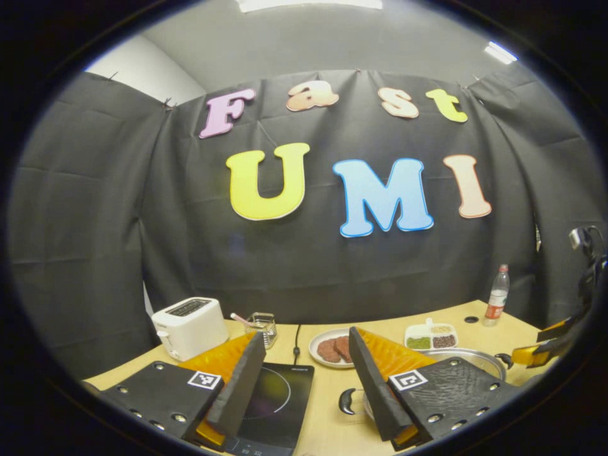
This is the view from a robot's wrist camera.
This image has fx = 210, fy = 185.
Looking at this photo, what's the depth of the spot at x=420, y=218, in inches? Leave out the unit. 27.4
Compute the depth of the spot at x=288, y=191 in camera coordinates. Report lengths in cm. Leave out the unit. 77.1
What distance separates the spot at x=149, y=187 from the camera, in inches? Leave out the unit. 32.9
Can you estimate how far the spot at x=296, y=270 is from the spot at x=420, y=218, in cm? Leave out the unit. 53.5
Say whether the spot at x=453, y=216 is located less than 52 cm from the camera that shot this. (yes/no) No
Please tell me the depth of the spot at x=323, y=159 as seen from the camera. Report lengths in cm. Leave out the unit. 77.3
